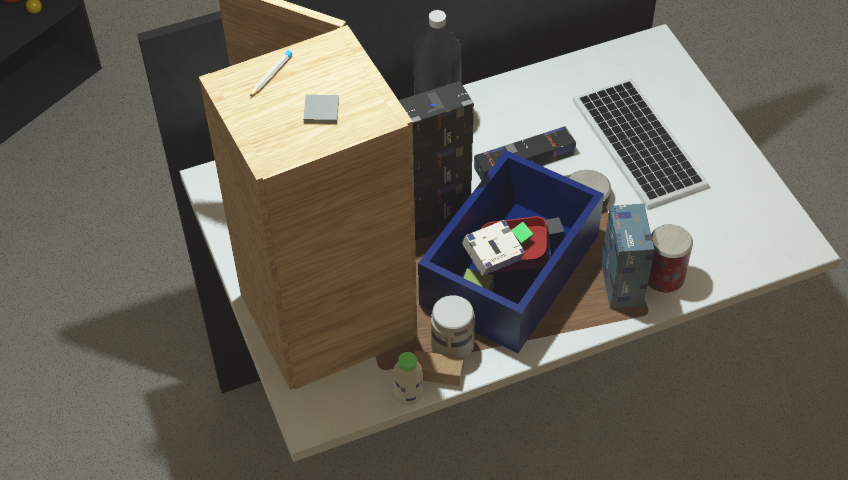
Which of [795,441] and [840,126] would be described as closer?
[795,441]

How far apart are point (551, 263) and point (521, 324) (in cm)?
11.9

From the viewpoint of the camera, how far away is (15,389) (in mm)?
3420

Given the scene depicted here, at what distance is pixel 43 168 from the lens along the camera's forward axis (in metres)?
3.858

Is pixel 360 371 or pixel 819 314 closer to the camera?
pixel 360 371

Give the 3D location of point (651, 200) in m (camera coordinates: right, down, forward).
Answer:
(0.421, -0.073, 2.596)

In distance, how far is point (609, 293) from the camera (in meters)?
2.456

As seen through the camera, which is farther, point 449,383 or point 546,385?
point 546,385

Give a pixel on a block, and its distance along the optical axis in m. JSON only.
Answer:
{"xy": [522, 233], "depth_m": 2.465}

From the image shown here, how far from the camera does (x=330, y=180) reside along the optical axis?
2.005 metres

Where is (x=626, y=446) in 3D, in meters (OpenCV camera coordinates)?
(0.477, 0.487, 3.307)

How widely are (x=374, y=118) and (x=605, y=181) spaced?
2.367ft

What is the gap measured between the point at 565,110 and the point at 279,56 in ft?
2.738

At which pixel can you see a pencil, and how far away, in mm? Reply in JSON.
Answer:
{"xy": [271, 72], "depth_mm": 2050}

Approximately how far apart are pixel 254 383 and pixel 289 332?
1.223m

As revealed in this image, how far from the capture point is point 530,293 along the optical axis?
7.668ft

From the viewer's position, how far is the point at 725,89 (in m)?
4.018

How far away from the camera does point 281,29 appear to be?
86.22 inches

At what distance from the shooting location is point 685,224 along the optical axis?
2578 mm
